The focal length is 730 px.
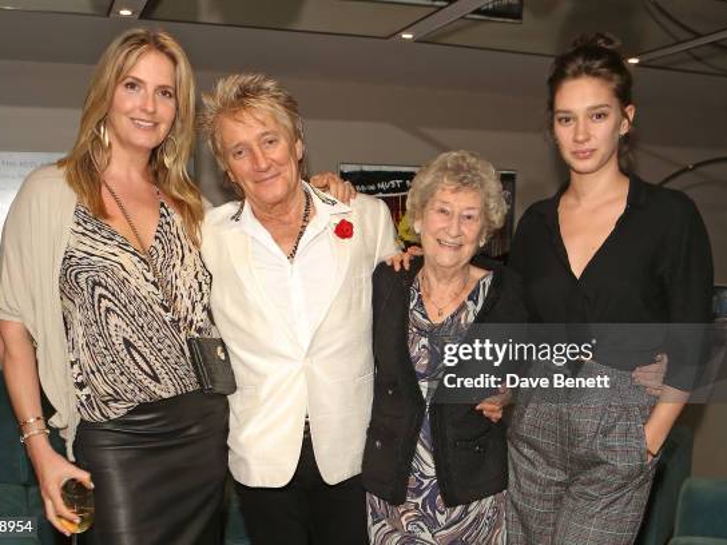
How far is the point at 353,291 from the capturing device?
190 cm

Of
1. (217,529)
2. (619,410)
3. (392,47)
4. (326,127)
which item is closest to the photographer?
(619,410)

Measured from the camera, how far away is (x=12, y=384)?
175cm

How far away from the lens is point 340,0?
8.52 ft

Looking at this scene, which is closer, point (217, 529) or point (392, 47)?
point (217, 529)

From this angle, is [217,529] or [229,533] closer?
[217,529]

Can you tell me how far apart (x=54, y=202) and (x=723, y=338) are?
2.99 metres

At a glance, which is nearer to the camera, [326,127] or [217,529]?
[217,529]

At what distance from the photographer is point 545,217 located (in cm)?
188

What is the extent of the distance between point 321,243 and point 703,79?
4467 millimetres

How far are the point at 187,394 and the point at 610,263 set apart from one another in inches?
42.7

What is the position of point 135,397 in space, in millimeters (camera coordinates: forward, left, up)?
(1764, 554, -304)

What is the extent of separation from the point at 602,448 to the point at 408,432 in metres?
0.46

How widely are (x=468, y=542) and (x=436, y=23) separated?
1915 millimetres

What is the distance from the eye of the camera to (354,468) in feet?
6.23

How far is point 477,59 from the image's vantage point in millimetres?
4658

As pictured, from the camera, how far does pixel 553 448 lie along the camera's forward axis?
69.3 inches

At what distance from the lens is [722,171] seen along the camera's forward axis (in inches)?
275

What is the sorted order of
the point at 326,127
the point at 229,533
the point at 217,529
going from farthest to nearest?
the point at 326,127 → the point at 229,533 → the point at 217,529

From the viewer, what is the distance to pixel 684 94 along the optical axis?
603 cm

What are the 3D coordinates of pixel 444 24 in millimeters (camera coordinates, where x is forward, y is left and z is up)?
(2842, -314, 965)

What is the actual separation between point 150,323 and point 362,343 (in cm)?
54

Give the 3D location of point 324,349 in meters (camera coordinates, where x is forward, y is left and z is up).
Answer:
(1.84, 0.10, -0.19)
